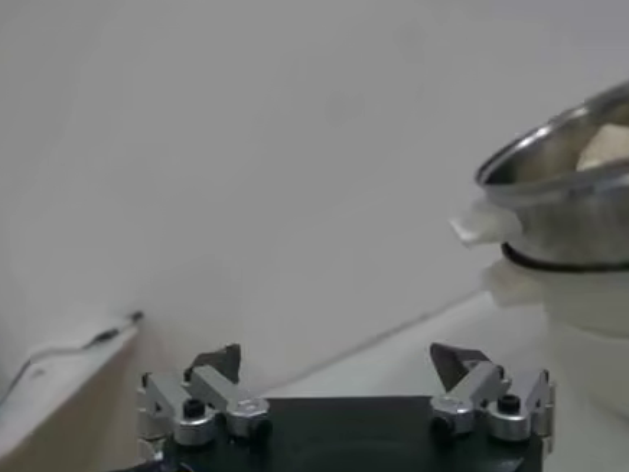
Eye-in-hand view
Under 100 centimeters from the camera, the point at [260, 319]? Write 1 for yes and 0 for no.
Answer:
1
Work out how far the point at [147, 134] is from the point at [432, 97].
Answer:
43.1 centimeters.
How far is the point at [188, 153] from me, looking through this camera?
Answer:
72.6 centimeters.
